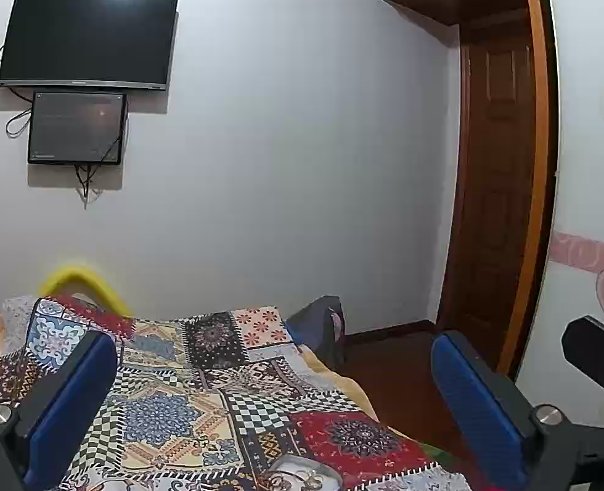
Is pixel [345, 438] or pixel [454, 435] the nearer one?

Pixel [345, 438]

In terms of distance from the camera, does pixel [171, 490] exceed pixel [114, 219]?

No

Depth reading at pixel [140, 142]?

Approx. 1.4 meters

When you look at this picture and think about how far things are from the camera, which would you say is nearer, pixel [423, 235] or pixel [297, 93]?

Pixel [297, 93]

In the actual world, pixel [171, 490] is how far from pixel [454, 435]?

Approx. 1.5 meters

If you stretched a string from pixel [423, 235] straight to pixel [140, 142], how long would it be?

Approx. 1.7 meters

